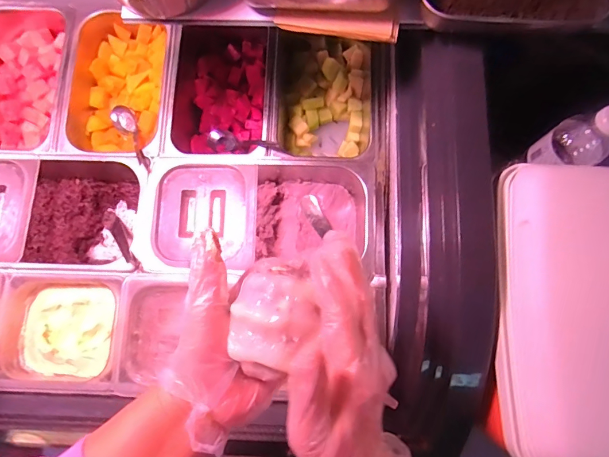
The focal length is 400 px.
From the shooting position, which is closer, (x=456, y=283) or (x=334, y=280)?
(x=334, y=280)

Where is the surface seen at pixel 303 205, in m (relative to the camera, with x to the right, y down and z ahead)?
(-0.001, -0.036, 0.622)

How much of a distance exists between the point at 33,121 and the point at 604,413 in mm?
894

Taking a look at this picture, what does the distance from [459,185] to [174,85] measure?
453mm

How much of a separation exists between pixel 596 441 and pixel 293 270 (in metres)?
0.333

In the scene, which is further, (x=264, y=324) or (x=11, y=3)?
(x=11, y=3)

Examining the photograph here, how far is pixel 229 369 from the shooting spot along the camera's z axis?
0.302 meters

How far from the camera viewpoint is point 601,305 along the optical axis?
396 millimetres

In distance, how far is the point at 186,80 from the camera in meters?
0.671

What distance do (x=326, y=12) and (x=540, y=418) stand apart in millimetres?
473

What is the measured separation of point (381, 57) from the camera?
1.944 ft

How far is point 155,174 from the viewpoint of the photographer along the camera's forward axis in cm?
59.0

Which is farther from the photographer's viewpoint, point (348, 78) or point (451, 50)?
point (348, 78)

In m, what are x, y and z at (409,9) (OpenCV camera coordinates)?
(0.113, -0.236, 0.427)

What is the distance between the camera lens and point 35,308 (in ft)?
1.880

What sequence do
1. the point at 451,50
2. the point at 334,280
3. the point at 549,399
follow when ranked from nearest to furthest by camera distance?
the point at 334,280, the point at 549,399, the point at 451,50

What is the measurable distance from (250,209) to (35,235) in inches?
14.54

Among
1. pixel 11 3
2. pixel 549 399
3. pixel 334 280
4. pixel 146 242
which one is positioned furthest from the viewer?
pixel 11 3

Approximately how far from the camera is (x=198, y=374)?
0.956 ft

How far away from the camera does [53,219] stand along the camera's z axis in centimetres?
65.0

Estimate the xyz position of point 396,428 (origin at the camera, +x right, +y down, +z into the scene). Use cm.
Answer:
(11.6, 25.1, 49.6)

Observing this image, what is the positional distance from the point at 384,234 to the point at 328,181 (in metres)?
0.132

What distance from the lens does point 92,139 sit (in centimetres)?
66.6
